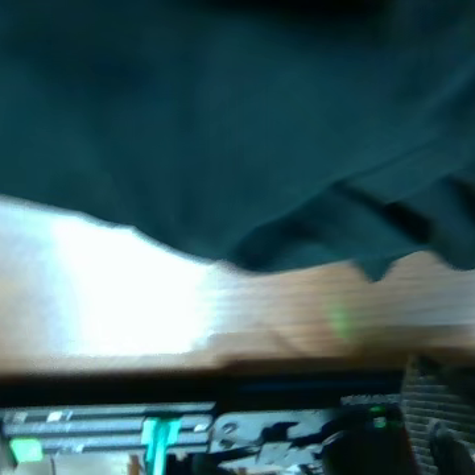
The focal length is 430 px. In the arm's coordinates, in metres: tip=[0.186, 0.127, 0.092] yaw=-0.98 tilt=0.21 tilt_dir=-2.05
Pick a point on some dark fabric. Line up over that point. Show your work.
Dark fabric: at (298, 132)
Spot straight below the gripper: (168, 183)
Error right in the image: about 0.048 m
Error up in the image: about 0.025 m
Image right, in the arm's axes = (cos(yaw), sin(yaw)) = (cos(-0.98), sin(-0.98)) = (0.557, -0.830)
Image up, in the arm's axes = (-sin(yaw), cos(yaw)) = (0.830, 0.557)
Move = error right * image right + error up * image up = 0.048 * (0.557, -0.830) + 0.025 * (0.830, 0.557) = (0.047, -0.026) m
Goal = tip + move = (0.186, 0.127) + (0.047, -0.026) = (0.233, 0.101) m
Distance to move = sqrt(0.047^2 + (-0.026)^2) = 0.054 m
Lined up already (within 0.02 m)? 0.054 >= 0.02, so no
